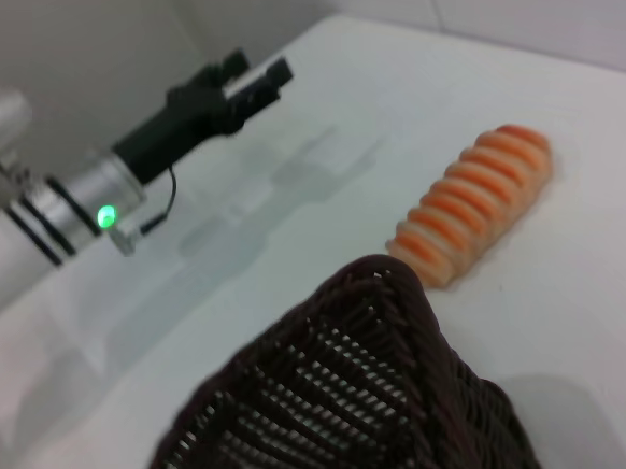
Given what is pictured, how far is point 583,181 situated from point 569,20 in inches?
5.83

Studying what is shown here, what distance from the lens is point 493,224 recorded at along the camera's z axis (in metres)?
0.439

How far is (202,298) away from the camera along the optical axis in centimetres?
55.6

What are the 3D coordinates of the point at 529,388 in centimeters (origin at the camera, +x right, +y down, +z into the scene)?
(12.5, 8.9, 37.7)

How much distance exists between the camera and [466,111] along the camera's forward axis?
57.8 centimetres

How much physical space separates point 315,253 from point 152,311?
0.159m

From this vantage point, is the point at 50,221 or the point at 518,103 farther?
the point at 518,103

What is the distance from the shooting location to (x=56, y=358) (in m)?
0.586

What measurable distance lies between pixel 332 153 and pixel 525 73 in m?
0.184

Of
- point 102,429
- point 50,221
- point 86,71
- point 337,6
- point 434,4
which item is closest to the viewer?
point 50,221

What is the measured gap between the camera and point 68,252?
1.360ft

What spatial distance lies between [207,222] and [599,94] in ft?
1.182

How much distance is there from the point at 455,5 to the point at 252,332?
1.213 ft

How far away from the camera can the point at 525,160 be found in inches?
17.86

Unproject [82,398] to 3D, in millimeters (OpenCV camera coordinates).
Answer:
(-189, 134, 536)

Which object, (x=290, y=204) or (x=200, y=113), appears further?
(x=290, y=204)

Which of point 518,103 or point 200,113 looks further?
point 518,103

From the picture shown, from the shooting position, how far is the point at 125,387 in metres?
0.524

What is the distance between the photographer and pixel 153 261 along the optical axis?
2.041 ft

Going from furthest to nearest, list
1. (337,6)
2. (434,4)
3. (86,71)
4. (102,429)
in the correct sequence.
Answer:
(86,71), (337,6), (434,4), (102,429)

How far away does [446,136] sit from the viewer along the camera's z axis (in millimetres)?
565

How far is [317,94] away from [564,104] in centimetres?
27.4

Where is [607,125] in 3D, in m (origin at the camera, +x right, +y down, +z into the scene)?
(0.219, -0.081, 0.491)
